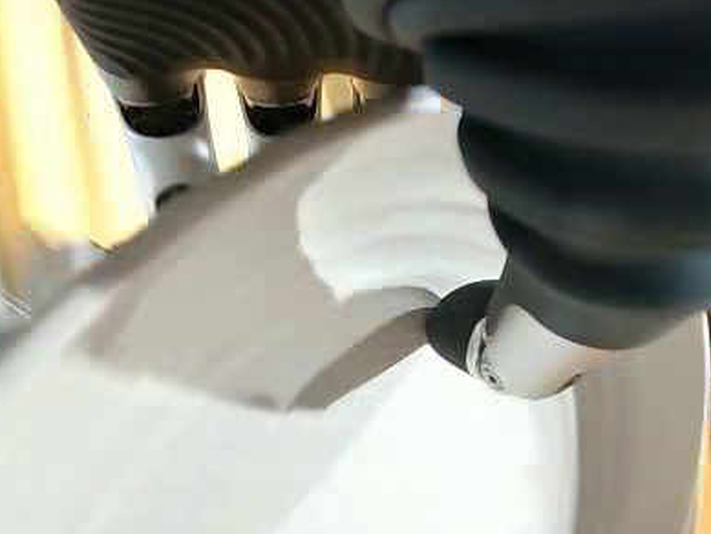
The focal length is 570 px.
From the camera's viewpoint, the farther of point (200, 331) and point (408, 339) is point (408, 339).
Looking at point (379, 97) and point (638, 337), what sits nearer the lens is point (638, 337).
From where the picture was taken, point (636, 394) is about 19.9 centimetres away.
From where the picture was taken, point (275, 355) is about 12.3 centimetres away.
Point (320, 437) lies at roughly 14.9 centimetres from the camera.
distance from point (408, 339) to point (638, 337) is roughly 7.8 centimetres
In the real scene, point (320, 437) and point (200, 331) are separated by 6.1 centimetres, point to point.
